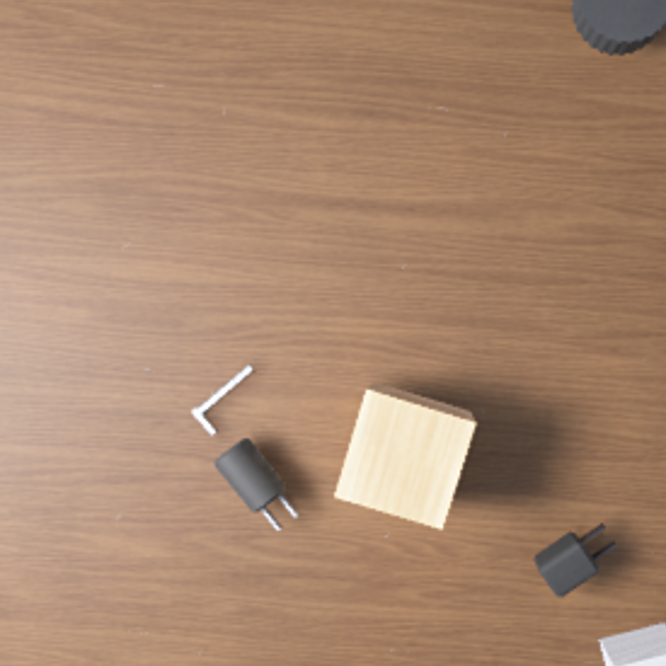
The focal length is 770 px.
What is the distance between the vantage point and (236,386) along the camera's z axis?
461 mm

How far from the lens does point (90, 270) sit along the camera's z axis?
47.4 centimetres

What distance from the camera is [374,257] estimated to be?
453 mm

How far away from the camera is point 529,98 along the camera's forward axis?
17.41 inches

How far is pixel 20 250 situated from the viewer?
0.480m

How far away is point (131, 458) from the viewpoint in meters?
0.472

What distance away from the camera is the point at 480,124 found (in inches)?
17.54

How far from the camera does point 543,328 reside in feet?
1.446
